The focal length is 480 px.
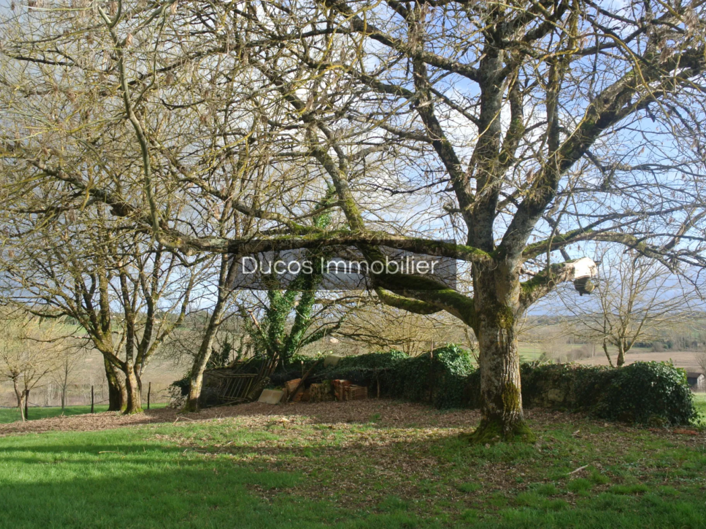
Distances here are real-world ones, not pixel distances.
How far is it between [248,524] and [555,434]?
528cm

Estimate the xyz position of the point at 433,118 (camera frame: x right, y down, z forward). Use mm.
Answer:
(1287, -2355, 7695)

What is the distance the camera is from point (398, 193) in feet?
29.2

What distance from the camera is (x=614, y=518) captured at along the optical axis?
422 centimetres

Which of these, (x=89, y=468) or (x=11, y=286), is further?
(x=11, y=286)

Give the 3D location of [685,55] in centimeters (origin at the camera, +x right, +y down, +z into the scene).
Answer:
(406, -255, 591)

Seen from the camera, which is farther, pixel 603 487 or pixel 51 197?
pixel 51 197

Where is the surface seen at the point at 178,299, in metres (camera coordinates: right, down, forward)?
(-5.11, 1.03, 13.81)

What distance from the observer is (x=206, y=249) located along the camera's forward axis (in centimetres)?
638

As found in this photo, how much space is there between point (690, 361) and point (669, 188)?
31406mm

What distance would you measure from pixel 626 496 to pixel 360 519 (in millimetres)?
2629

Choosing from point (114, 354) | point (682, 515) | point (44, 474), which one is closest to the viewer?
point (682, 515)

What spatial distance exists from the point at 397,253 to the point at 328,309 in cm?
743

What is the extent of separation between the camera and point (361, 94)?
6414 mm

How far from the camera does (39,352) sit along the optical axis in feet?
75.2

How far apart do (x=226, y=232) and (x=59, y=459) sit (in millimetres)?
6288

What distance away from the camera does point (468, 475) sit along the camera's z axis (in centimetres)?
591

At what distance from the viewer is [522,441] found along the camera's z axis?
6.70 metres

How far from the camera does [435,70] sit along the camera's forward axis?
763cm

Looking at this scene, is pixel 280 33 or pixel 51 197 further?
pixel 51 197

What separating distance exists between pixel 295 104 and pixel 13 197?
4.08m

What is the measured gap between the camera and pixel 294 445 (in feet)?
26.1

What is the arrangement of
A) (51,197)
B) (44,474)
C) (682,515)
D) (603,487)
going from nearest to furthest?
(682,515) < (603,487) < (44,474) < (51,197)
